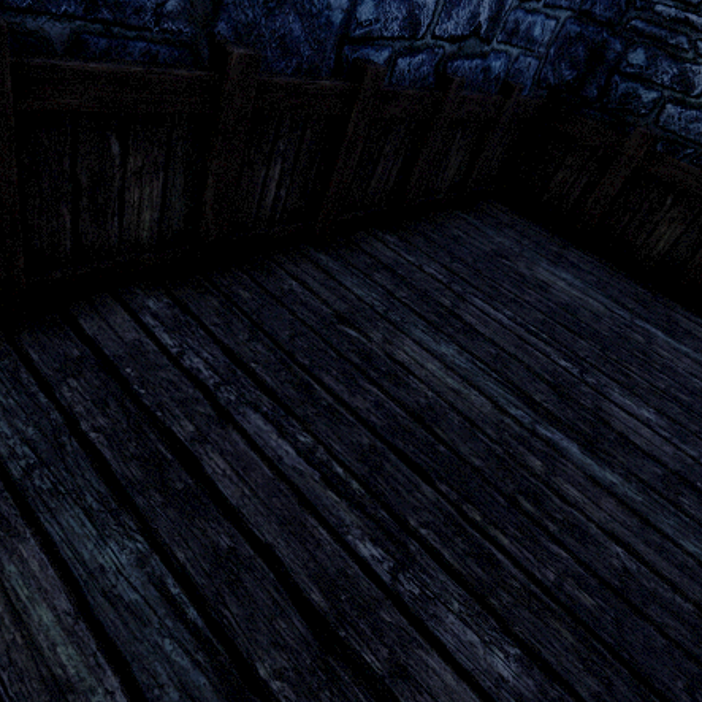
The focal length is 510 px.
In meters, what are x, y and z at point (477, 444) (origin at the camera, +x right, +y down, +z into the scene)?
(0.57, 0.43, 2.41)

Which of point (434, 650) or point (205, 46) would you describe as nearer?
point (434, 650)

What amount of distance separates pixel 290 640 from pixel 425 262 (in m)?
2.76

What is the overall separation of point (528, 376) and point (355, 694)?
2.01 meters

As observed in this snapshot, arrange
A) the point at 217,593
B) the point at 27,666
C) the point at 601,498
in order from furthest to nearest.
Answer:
the point at 601,498 → the point at 217,593 → the point at 27,666

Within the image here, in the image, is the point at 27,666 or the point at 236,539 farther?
the point at 236,539

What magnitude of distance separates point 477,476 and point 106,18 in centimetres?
228

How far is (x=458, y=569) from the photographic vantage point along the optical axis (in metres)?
1.88

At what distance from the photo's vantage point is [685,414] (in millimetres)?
3263

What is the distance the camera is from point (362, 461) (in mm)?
2091

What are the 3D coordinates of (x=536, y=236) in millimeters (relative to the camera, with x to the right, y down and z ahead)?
(1715, -1079, 4893)

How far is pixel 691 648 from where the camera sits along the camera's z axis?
78.1 inches

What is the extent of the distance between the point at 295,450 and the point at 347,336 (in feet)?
2.82

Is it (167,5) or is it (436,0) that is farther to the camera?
(436,0)

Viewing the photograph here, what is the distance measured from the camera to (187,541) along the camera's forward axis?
159cm

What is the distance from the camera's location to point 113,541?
4.96 ft

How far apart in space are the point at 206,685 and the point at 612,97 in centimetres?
557

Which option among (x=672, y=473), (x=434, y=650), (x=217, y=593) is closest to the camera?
(x=217, y=593)

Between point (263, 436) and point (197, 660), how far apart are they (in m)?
0.81

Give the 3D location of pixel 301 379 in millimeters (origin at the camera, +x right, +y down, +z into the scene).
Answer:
(-237, 129, 2334)

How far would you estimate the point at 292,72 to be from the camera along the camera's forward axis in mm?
2442

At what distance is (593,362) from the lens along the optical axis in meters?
3.39

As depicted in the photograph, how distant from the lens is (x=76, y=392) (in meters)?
1.85
